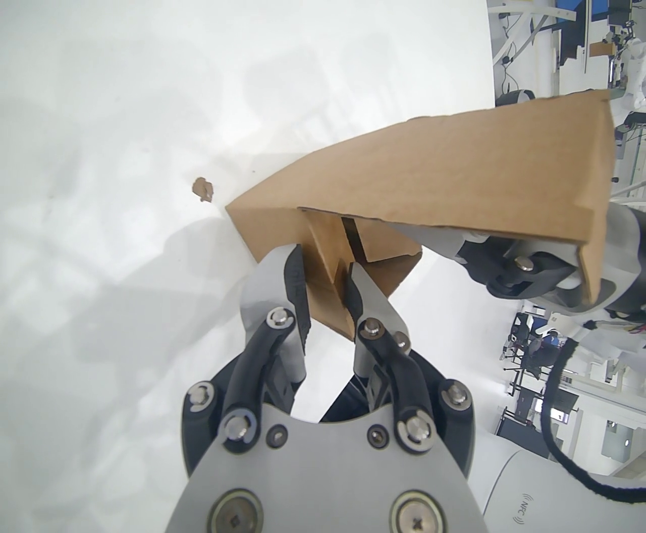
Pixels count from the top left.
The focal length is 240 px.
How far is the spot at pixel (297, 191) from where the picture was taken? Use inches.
Roughly 4.7 in.

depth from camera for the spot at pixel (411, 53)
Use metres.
Maybe 0.248 m.

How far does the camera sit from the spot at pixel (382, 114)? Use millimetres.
Depth: 235 mm.

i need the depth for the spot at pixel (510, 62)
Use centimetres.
The camera is 204.9 cm from the spot at pixel (510, 62).

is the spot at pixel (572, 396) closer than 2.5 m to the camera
No

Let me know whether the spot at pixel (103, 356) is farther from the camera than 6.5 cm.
Yes

